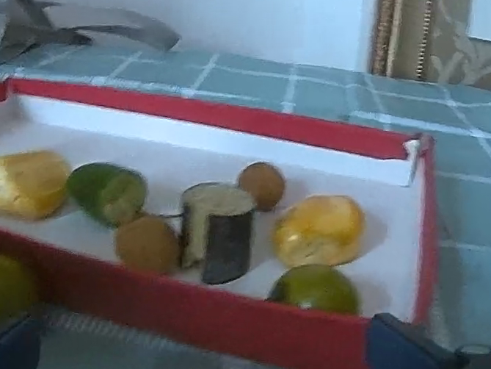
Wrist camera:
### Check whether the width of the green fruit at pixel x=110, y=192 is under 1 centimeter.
No

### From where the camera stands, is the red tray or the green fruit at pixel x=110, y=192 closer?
The red tray

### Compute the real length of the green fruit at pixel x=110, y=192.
4.4 centimeters

